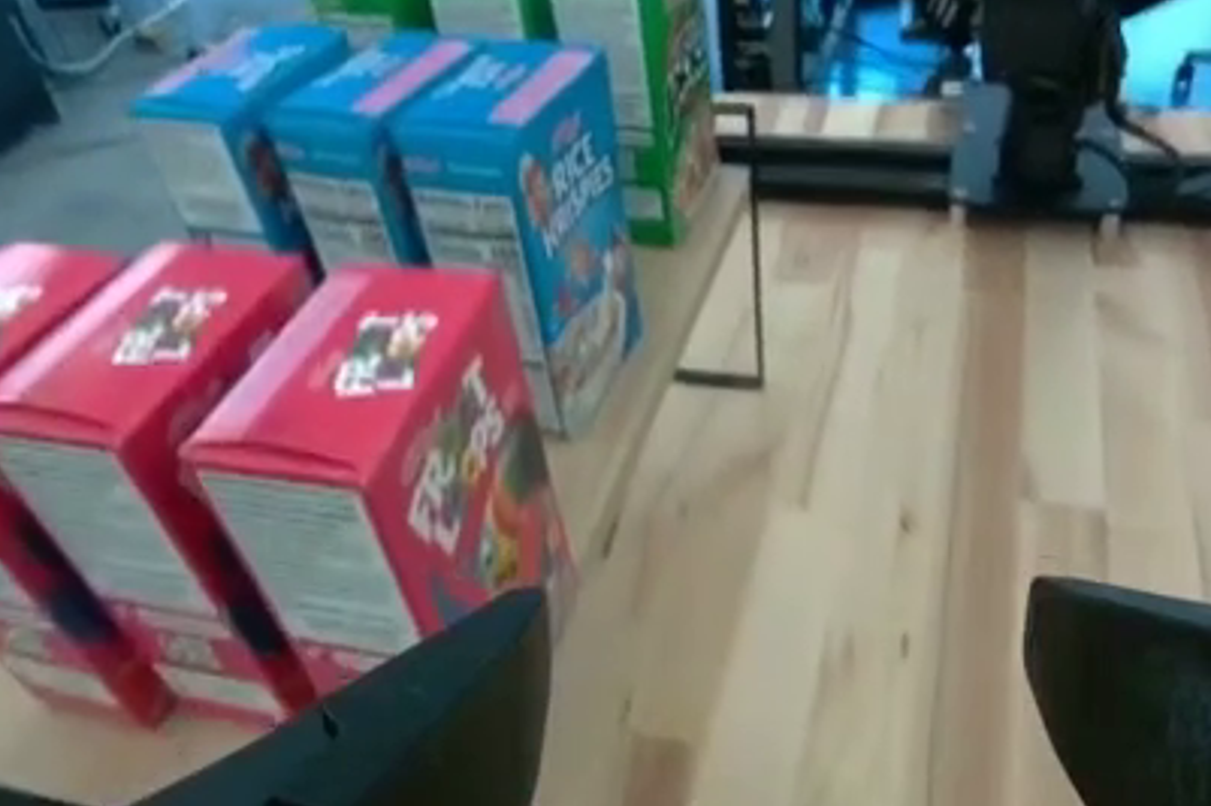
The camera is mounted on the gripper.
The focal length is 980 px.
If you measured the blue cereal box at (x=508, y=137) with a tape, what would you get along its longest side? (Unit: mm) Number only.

132

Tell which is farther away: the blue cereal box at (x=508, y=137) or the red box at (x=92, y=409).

blue cereal box

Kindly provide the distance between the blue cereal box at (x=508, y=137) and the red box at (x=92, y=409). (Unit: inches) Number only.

5.5

